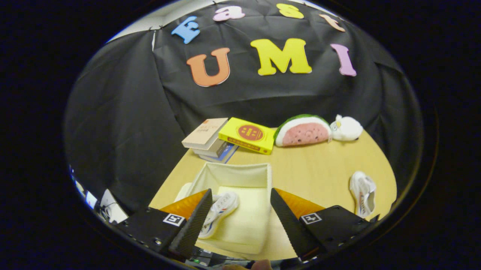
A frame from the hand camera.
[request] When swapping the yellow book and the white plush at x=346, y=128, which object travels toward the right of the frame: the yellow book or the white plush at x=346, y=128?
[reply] the yellow book
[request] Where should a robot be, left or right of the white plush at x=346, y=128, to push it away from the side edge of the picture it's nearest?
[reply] right
